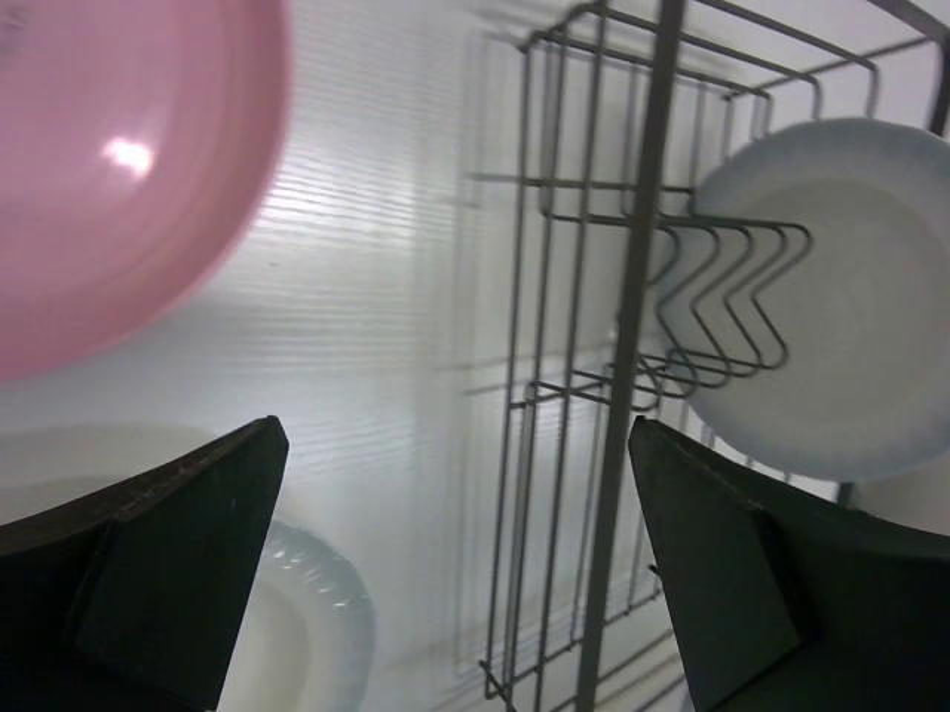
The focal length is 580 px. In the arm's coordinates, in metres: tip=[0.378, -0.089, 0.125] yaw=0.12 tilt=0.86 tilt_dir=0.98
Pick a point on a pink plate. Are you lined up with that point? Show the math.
Pink plate: at (143, 107)
Going straight down, the gripper lands at: (292, 345)
Error right in the image ≈ -0.044 m
Error up in the image ≈ 0.087 m
Image right, in the arm's axes = (cos(yaw), sin(yaw)) = (cos(0.12), sin(0.12)) = (0.993, 0.120)
Image up, in the arm's axes = (-sin(yaw), cos(yaw)) = (-0.120, 0.993)
Move = error right × image right + error up × image up = -0.044 × (0.993, 0.120) + 0.087 × (-0.120, 0.993) = (-0.054, 0.081) m
New position = tip + move = (0.378, -0.089) + (-0.054, 0.081) = (0.324, -0.008) m
Distance to move = √((-0.054)² + 0.081²) = 0.097 m
Lined up (within 0.02 m)? 0.097 ≥ 0.02, so no
